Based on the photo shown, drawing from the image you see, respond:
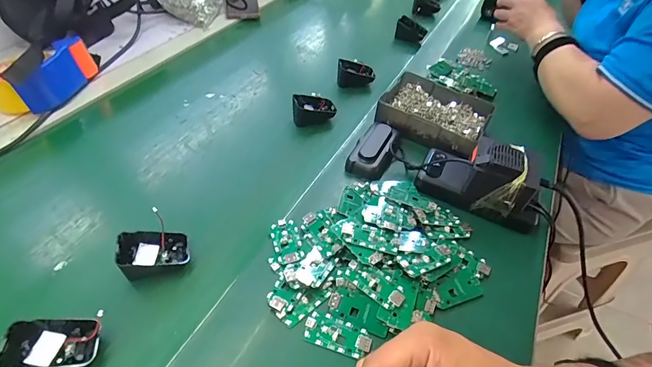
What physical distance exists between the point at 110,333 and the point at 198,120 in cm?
33.8

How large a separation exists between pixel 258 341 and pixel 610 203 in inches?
26.32

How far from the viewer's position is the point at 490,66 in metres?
0.771

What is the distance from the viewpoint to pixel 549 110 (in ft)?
2.118

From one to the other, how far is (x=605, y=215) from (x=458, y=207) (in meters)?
0.402

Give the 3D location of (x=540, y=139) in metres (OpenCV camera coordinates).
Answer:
(0.373, -0.077, 0.653)

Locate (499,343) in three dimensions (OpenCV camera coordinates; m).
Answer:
(0.179, 0.165, 0.387)

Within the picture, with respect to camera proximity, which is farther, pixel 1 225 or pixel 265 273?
pixel 1 225

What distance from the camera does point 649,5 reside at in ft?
1.714

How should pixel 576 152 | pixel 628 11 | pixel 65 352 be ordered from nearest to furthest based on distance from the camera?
pixel 65 352, pixel 628 11, pixel 576 152

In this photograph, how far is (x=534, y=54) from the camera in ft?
2.159

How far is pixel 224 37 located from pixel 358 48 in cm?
33.6

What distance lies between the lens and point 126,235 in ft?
1.284

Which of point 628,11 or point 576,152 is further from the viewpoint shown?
point 576,152

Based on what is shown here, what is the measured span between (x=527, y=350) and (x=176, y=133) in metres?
0.530

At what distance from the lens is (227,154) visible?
560 millimetres

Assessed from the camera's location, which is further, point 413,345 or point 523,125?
point 523,125

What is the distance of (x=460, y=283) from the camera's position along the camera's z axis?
410 mm

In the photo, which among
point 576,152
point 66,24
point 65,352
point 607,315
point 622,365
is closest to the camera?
point 622,365

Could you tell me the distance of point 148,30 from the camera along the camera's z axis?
797mm

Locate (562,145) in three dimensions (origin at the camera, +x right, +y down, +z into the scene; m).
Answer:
(0.412, -0.066, 0.652)

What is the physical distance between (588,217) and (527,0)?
424mm

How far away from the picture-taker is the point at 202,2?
82.1cm
